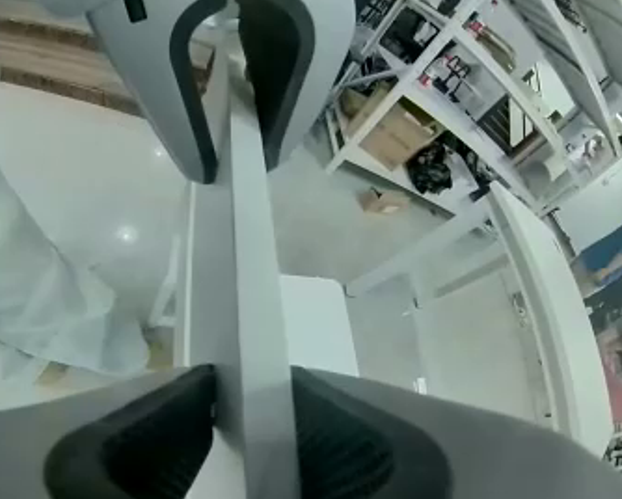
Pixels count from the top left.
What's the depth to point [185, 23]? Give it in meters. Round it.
0.07 m.
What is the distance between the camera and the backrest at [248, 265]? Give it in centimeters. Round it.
11 cm.
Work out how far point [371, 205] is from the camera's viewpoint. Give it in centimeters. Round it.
167 cm.
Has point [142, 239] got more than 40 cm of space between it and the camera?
Yes.
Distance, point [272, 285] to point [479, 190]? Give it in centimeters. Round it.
288 cm.
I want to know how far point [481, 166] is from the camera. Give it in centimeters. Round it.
266 cm.
